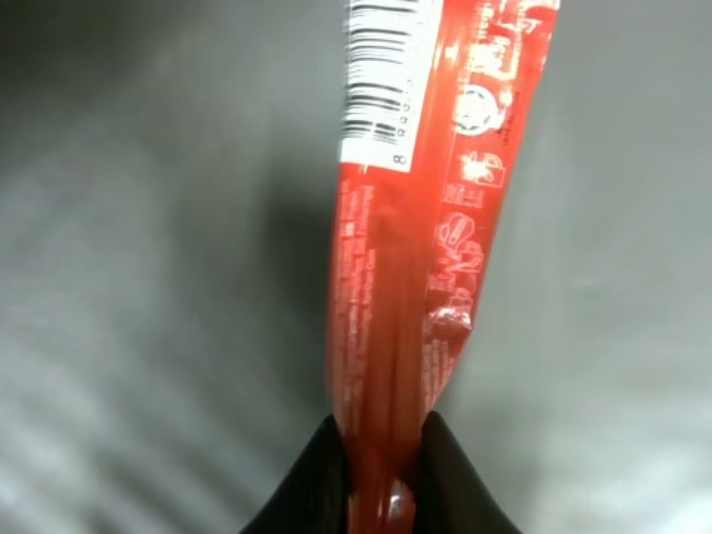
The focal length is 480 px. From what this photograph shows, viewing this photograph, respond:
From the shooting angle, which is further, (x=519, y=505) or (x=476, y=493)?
(x=519, y=505)

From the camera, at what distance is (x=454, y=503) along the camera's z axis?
6.0cm

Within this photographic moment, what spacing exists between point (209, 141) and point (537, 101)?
0.233ft

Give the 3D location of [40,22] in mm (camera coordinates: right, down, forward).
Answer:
(-52, -40, 83)

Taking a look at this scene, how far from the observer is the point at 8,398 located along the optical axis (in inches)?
4.10

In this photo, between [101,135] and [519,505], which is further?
[519,505]

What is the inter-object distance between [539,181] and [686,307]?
56 mm

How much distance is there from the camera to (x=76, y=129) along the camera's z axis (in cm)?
9.2

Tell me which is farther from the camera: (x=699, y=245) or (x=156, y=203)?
(x=699, y=245)

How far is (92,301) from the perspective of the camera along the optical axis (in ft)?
0.332

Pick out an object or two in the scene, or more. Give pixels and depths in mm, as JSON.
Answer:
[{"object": "red packet", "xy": [407, 236], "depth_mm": 89}]

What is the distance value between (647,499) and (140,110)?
163 millimetres

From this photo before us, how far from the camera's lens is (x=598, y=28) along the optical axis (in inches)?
4.05

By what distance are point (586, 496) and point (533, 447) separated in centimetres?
2.5

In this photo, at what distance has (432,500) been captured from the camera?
67 millimetres

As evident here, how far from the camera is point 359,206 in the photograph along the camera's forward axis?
8.8 cm

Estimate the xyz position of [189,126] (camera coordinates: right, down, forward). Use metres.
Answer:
(-0.032, -0.027, 0.095)

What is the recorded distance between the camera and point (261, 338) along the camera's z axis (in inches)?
4.26
